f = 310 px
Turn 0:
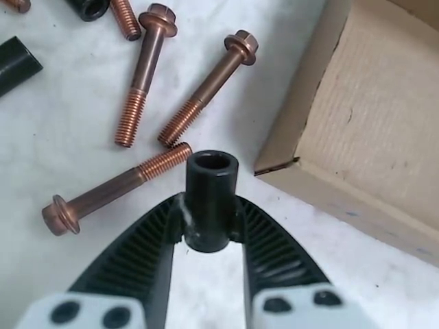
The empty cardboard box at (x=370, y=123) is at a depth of 21.4cm.
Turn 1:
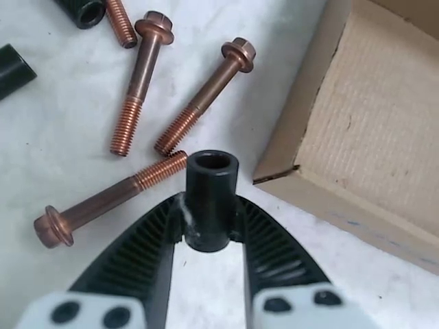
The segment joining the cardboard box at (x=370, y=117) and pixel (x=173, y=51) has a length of 14.0cm.
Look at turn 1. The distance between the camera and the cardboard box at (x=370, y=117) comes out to 21.6cm.
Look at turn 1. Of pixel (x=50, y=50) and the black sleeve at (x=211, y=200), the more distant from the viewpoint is pixel (x=50, y=50).
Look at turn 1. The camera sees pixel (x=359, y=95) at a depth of 21.6cm.
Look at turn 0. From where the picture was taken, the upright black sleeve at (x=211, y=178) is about 11.6cm away.
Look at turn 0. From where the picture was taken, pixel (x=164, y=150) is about 18.6cm away.
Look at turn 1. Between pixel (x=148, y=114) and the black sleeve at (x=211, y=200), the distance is 8.5cm.
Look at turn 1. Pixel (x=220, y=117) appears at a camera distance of 19.4cm.
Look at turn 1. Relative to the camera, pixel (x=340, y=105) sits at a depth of 21.2cm.
